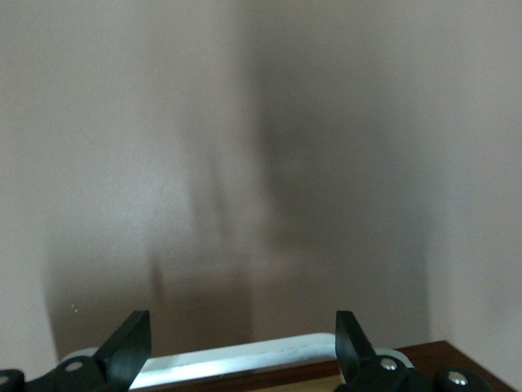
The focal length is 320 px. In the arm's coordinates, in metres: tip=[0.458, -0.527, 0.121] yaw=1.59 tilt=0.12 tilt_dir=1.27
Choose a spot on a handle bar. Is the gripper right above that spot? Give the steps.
Handle bar: at (245, 360)
Where the gripper would land: (237, 249)
Gap right in the picture: about 0.000 m
Gap up in the picture: about -0.023 m
Picture right, in the arm's axes = (cos(yaw), sin(yaw)) = (cos(1.59), sin(1.59)) = (-0.019, 1.000)
Picture up, in the arm's axes = (-sin(yaw), cos(yaw)) = (-1.000, -0.019)
Move = gap right * picture right + gap up * picture up = 0.000 * (-0.019, 1.000) + (-0.023) * (-1.000, -0.019) = (0.023, 0.000) m
New position = tip + move = (0.458, -0.527) + (0.023, 0.000) = (0.481, -0.527) m
Length of the move = sqrt(0.023^2 + 0.000^2) = 0.023 m
Lined up (within 0.02 m)? 0.023 >= 0.02, so no
